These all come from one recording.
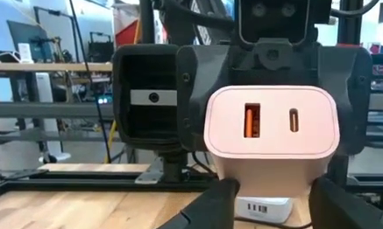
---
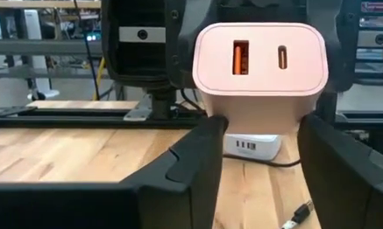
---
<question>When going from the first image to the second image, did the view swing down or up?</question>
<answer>Down.</answer>
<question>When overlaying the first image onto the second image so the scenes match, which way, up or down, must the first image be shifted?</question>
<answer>Up.</answer>
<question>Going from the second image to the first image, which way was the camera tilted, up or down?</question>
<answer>Up.</answer>
